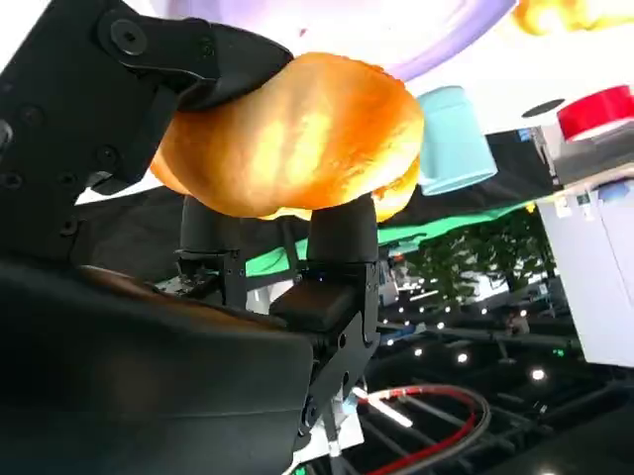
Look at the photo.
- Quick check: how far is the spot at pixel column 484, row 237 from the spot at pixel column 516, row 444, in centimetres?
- 205.4 centimetres
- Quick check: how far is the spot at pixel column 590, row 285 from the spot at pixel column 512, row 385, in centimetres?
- 371.2 centimetres
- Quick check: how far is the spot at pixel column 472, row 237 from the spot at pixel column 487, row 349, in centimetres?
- 244.7 centimetres
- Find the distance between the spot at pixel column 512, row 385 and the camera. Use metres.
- 5.299 metres
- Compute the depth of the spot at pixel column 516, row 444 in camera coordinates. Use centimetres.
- 374.1 centimetres
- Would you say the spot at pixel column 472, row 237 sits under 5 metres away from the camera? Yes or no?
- yes
